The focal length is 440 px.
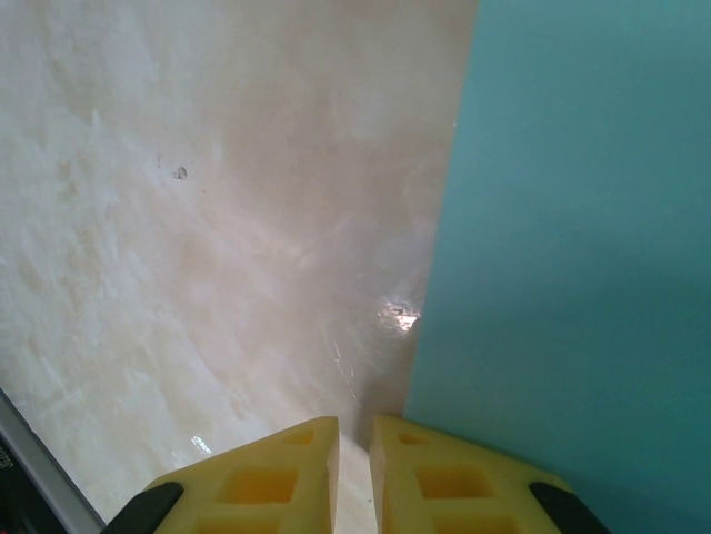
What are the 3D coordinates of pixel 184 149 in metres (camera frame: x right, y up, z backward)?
(-0.044, 0.031, -0.112)

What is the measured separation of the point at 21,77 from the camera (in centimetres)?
15.7

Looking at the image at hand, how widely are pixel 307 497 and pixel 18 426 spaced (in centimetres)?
27.0

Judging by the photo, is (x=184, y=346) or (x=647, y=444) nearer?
(x=647, y=444)

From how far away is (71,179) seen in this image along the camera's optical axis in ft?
0.494

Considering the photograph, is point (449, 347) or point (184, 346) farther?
point (184, 346)

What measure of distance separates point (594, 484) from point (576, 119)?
0.183 ft

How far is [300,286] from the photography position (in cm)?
9.8

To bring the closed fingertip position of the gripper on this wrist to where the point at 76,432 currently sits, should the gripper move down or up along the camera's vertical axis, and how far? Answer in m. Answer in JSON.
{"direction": "down", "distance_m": 0.038}

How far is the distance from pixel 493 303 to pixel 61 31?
15.4 centimetres

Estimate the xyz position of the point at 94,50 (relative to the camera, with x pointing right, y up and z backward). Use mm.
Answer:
(-76, 65, -126)

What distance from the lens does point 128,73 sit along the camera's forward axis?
119mm

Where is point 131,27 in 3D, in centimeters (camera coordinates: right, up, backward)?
(-5.9, 6.5, -11.4)

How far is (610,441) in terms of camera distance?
0.066 metres

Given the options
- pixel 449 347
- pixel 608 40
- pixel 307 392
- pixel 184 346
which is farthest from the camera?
pixel 184 346

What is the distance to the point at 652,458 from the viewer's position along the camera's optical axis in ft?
0.207

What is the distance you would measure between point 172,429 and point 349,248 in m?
0.100

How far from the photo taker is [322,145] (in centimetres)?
8.7

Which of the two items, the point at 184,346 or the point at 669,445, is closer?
the point at 669,445

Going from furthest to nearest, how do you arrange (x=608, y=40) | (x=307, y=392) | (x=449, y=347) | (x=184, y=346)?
(x=184, y=346)
(x=307, y=392)
(x=449, y=347)
(x=608, y=40)

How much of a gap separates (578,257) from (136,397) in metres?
0.151

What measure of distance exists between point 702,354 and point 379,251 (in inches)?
2.03

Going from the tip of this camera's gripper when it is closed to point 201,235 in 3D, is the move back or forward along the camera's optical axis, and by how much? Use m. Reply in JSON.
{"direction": "forward", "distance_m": 0.021}

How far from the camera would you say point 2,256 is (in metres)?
0.205

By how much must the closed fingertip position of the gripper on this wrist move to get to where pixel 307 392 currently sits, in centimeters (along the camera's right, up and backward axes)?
(-1.2, 0.7, -1.0)

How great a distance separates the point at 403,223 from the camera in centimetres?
8.0

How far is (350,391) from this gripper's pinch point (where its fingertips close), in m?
0.010
